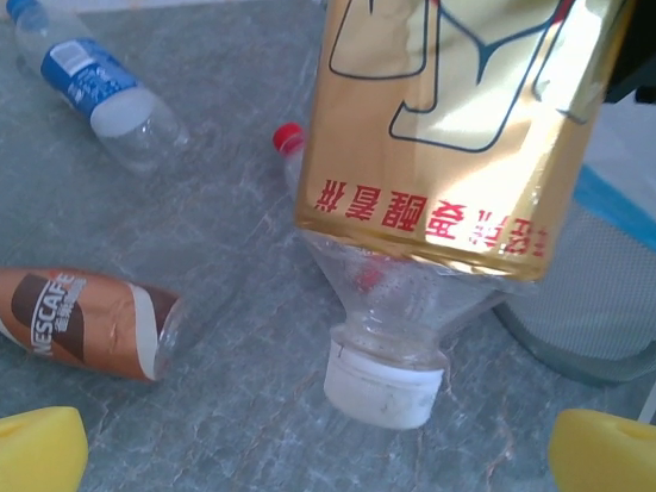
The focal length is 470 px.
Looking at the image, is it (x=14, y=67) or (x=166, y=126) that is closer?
(x=166, y=126)

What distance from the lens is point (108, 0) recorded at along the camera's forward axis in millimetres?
540

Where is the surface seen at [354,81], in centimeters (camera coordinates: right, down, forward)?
(0.5, -3.4, 9.9)

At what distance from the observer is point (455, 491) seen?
1.113ft

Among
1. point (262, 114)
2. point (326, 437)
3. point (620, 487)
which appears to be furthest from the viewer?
point (262, 114)

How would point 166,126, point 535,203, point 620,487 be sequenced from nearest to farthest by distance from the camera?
point 620,487 → point 535,203 → point 166,126

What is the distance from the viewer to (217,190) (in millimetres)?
435

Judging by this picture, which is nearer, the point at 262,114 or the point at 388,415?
the point at 388,415

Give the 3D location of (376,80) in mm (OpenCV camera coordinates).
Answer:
(10, -34, 97)

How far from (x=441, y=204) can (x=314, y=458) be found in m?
0.273

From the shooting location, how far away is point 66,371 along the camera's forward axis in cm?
29.4

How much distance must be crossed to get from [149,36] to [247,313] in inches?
14.75

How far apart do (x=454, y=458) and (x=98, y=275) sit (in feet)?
0.944

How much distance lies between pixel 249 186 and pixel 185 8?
31.3cm

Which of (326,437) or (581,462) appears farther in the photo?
(326,437)

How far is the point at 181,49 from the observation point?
0.548 meters

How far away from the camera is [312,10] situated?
0.731 meters

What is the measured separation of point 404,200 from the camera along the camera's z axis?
0.097m

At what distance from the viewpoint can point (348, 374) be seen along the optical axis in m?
0.113

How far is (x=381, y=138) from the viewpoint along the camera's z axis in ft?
0.319

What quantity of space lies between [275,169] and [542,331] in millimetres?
305

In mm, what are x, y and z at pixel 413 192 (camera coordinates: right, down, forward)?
(17, -11, 96)

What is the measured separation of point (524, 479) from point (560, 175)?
0.348 metres
